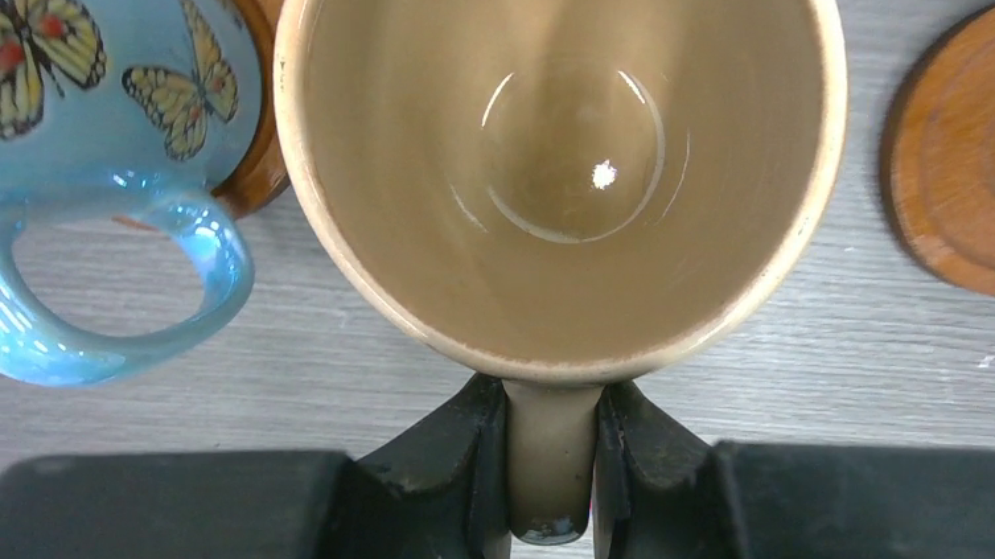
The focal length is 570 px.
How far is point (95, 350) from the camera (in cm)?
11.9
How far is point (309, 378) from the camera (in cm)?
22.9
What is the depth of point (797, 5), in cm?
8.6
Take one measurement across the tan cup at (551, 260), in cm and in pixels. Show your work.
Real size ≈ 7.2 cm
Opposite edges: (334, 260), (794, 260)
Size in pixels = 794 - 334 = 460 px
